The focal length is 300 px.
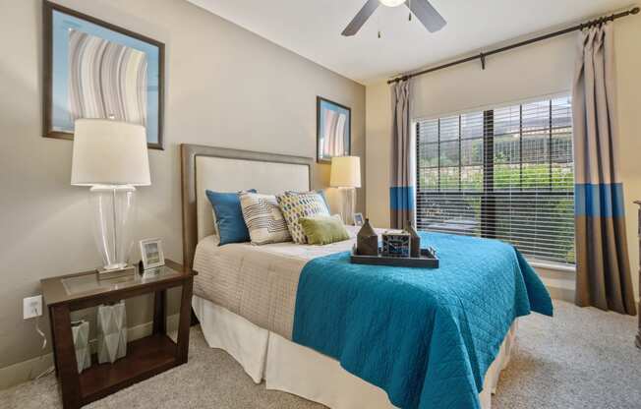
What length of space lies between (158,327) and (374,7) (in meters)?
2.74

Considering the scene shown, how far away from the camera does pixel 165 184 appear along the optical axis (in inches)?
91.4

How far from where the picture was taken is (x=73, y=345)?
1.43m

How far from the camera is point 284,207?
2334mm

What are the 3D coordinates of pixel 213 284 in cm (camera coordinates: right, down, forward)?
(-73, 55, 207)

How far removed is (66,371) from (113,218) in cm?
91

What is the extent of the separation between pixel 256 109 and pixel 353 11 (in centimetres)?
122

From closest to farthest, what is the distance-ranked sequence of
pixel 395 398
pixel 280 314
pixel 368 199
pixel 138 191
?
pixel 395 398 < pixel 280 314 < pixel 138 191 < pixel 368 199

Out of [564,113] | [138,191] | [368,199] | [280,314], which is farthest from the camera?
[368,199]

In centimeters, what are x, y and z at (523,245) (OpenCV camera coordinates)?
(221, 44, 329)

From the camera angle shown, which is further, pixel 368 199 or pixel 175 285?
pixel 368 199

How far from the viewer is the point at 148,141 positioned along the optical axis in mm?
2225

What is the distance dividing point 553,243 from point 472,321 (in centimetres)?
263

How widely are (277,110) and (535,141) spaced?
2.71 m

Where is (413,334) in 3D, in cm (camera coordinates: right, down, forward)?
(33, 47, 108)

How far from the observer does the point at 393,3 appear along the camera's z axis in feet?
6.21

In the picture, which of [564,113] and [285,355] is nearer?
[285,355]

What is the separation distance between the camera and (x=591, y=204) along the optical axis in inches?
106

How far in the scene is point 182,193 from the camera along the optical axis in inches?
94.0

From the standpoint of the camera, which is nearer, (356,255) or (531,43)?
(356,255)

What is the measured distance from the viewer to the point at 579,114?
108 inches

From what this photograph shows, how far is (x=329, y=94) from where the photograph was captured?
12.5 ft

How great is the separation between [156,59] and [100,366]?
2091 millimetres
